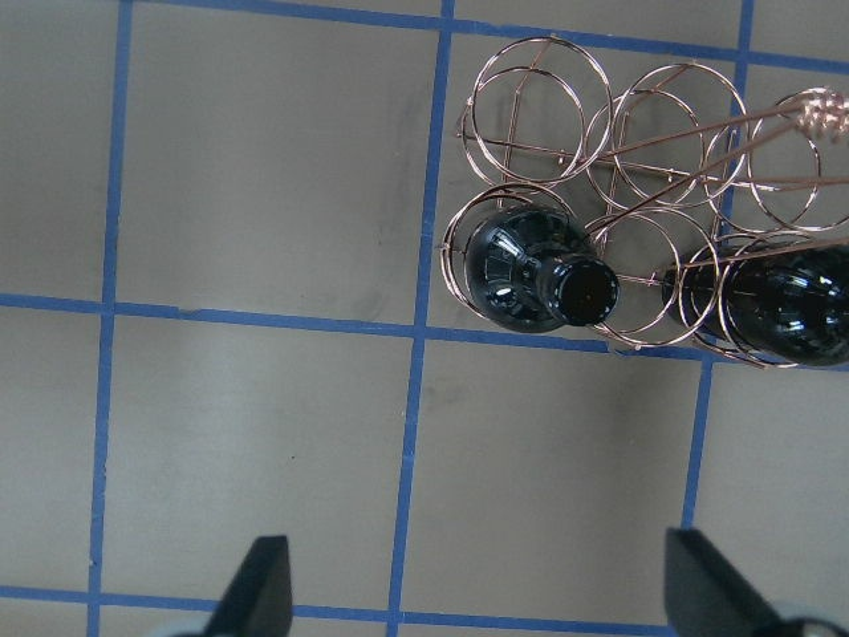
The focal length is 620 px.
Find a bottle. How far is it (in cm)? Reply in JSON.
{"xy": [573, 291], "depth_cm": 23.3}
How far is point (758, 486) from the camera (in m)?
0.511
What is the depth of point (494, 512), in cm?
50.4
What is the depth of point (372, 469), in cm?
49.6
